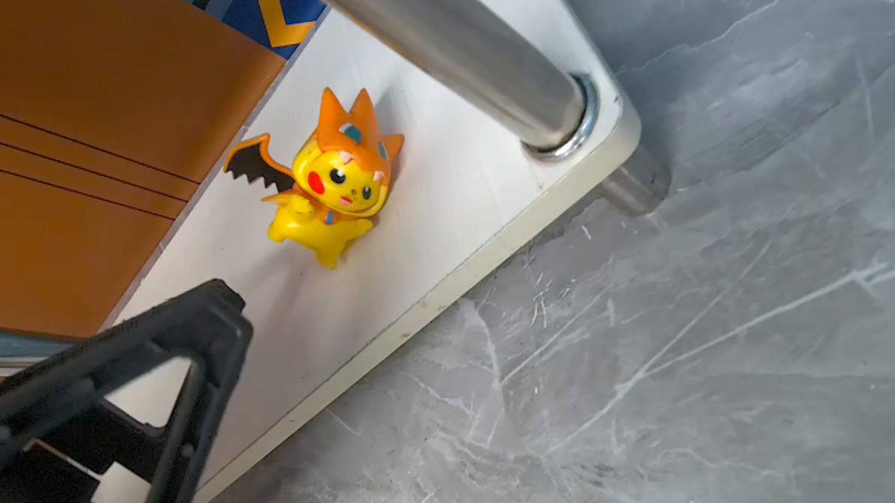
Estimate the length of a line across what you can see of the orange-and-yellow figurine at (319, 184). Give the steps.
True size ≈ 6.2 cm
Edge pixels: (275, 214), (397, 134)
Size in pixels = √((397 - 275)² + (214 - 134)²) = 146 px
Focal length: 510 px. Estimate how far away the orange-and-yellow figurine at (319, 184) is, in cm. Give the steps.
Depth = focal length × true size / size in pixels = 510 × 6.2 / 146 = 21.7 cm
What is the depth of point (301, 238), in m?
0.212
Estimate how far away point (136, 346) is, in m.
0.115
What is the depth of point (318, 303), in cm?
24.6
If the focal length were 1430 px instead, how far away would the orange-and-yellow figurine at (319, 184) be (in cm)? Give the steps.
Depth = focal length × true size / size in pixels = 1430 × 6.2 / 146 = 60.7 cm
